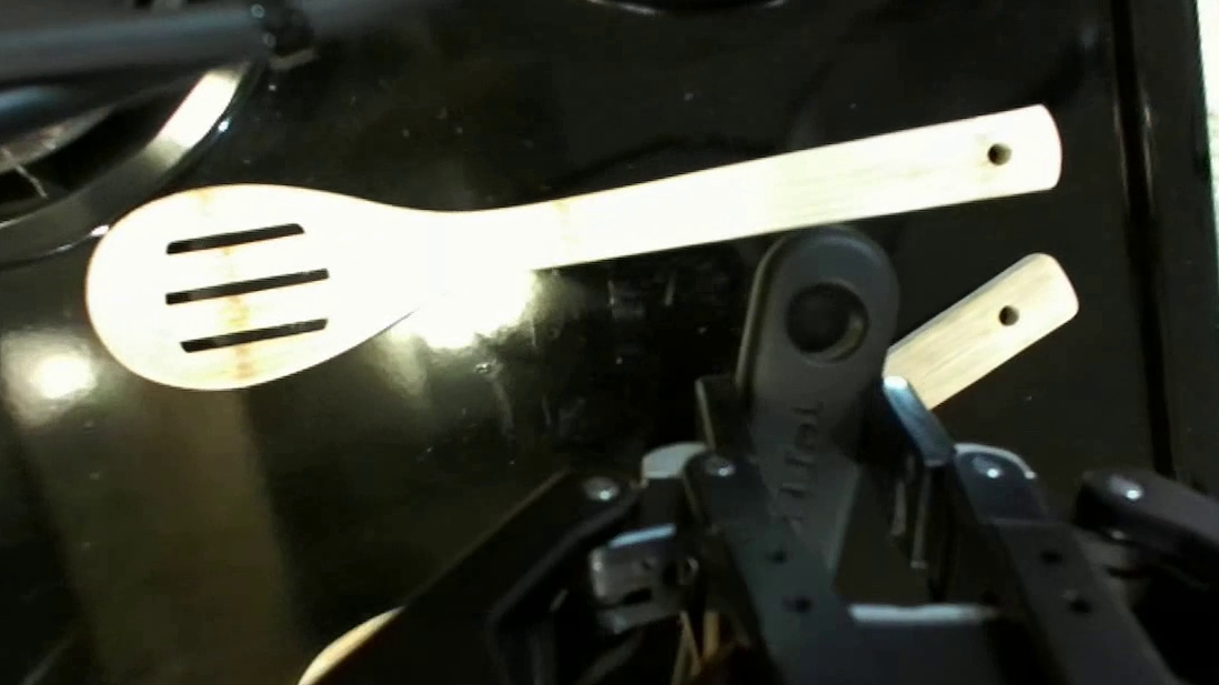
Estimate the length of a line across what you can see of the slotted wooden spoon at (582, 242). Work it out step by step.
Real size ≈ 29.9 cm
Edges: (86, 304), (1055, 183)
Apparent size = √((1055 − 86)² + (304 − 183)²) = 977 px
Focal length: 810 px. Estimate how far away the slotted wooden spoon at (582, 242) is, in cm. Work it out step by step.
Distance from the camera = focal length × real size ÷ apparent size = 810 × 29.9 ÷ 977 = 24.8 cm
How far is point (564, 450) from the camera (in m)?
0.269
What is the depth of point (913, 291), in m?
0.271
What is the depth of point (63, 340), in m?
0.252
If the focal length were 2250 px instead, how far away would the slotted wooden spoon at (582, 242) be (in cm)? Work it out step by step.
Distance from the camera = focal length × real size ÷ apparent size = 2250 × 29.9 ÷ 977 = 68.9 cm
